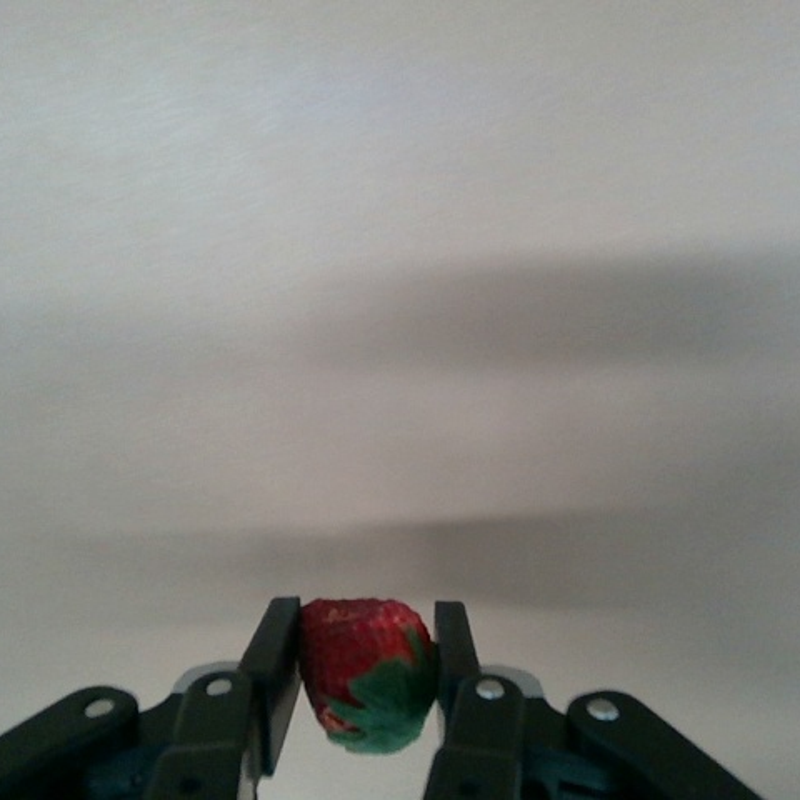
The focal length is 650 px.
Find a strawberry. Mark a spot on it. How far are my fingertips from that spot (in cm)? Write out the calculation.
Where the fingertips would meet: at (371, 637), depth ~ 16.4 cm
Strawberry: at (367, 650), depth ~ 13.3 cm
Ahead = object depth - fingertip depth = 13.3 - 16.4 = -3.1 cm
Right of the fingertips ~ 0.1 cm
Down from the fingertips ~ -0.8 cm
Straight-line distance = sqrt(ahead**2 + right**2 + down**2) = sqrt((-3.1)**2 + 0.1**2 + (-0.8)**2) = 3.2 cm
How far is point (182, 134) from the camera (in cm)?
18.0
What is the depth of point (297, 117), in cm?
17.6
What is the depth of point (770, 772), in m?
0.22
